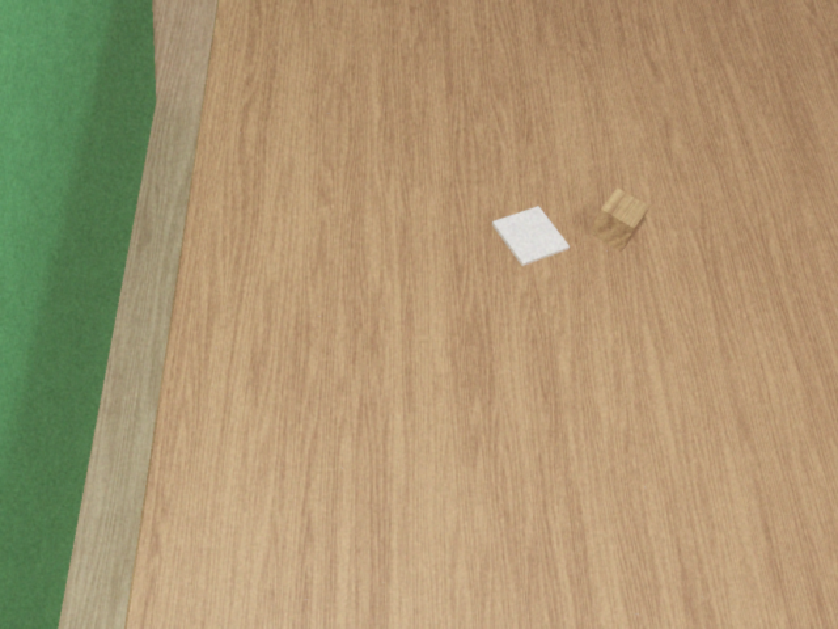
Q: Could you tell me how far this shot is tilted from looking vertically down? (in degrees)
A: about 37°
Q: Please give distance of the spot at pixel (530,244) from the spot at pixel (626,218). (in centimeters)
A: about 9.8 centimetres
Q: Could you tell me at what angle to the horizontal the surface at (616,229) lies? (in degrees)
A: about 90°
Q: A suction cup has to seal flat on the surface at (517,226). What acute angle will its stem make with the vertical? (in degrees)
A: about 0°
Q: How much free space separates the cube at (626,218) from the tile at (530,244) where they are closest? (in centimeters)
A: about 3.4 centimetres
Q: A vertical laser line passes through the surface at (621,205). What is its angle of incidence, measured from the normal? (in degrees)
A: about 0°
